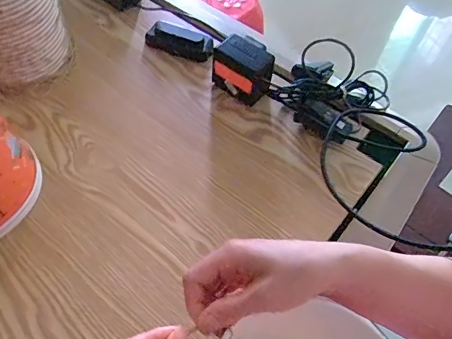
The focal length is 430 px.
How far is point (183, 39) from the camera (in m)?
0.673
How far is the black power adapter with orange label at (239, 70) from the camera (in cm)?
62.1
